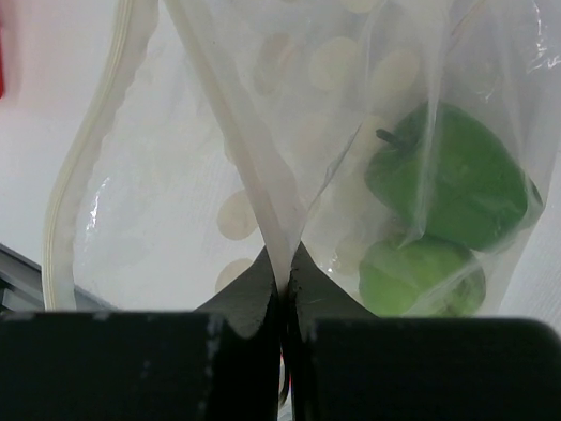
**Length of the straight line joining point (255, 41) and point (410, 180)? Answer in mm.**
152 mm

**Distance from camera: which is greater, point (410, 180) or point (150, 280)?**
point (150, 280)

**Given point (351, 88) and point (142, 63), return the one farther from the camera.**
point (142, 63)

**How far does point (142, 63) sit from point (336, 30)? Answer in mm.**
162 mm

